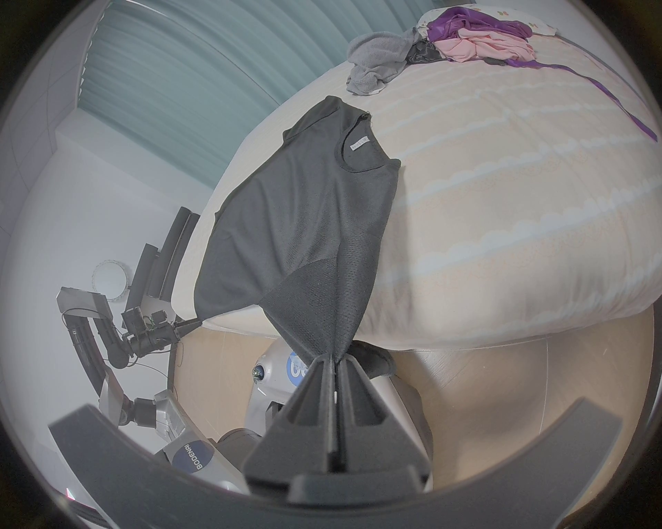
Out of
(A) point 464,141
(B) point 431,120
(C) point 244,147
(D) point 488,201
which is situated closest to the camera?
(D) point 488,201

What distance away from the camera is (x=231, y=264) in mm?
343

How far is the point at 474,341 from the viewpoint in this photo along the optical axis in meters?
0.124

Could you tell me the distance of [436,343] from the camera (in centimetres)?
14.2

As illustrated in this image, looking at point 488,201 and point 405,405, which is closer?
point 488,201

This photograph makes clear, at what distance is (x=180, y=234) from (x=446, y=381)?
8.996 feet

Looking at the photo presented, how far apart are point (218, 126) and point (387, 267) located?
2.234 metres

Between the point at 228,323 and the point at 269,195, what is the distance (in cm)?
27.8

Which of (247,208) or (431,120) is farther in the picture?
(247,208)

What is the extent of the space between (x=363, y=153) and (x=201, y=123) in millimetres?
2196

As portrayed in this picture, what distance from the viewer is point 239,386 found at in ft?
2.836

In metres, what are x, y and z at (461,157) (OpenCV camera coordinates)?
(0.143, -0.117, 0.149)

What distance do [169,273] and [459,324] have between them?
8.436ft

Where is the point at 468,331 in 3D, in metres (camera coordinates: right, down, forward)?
(0.114, 0.056, 0.119)

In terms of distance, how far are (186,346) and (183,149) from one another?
236.0 centimetres

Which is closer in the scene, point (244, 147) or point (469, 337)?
point (469, 337)

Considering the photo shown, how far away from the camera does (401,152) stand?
20.1 centimetres

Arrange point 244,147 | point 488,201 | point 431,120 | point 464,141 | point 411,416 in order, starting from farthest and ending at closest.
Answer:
1. point 244,147
2. point 411,416
3. point 431,120
4. point 464,141
5. point 488,201

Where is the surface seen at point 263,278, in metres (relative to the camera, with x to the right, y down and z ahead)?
(-0.100, 0.022, 0.258)

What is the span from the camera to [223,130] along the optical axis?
1425mm

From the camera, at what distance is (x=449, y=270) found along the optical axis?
0.423 feet

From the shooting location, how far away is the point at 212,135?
4.785ft

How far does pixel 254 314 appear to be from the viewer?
271 mm
